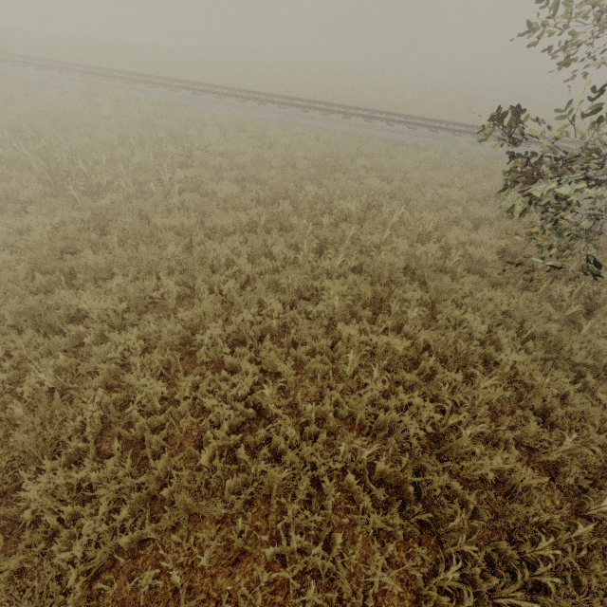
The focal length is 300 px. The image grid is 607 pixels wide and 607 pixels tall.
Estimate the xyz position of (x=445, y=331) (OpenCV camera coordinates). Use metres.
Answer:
(2.42, 0.48, 5.18)

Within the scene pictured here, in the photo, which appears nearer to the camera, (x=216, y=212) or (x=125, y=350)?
(x=125, y=350)

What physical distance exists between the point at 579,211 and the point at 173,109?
52.1 ft

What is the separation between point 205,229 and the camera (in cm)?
761

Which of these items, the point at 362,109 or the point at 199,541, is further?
the point at 362,109

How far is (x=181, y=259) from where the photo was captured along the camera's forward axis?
6371mm

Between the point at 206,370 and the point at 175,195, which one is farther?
the point at 175,195

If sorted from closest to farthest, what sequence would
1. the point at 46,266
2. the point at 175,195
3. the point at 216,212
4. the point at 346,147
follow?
the point at 46,266
the point at 216,212
the point at 175,195
the point at 346,147

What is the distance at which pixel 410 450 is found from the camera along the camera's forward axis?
157 inches

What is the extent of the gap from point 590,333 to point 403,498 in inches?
189

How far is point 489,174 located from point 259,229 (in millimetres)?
10689

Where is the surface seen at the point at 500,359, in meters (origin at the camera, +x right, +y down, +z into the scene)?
(3.32, 0.95, 5.12)

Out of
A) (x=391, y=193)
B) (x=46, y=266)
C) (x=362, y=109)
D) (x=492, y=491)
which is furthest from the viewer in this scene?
(x=362, y=109)

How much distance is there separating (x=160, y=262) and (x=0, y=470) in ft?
12.2

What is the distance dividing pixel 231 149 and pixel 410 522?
11.5 metres

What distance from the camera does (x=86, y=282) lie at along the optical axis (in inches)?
231

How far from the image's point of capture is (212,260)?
21.6 ft

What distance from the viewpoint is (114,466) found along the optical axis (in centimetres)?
355

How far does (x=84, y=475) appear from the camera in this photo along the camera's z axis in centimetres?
328

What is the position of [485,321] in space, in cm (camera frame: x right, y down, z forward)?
(342, 35, 571)
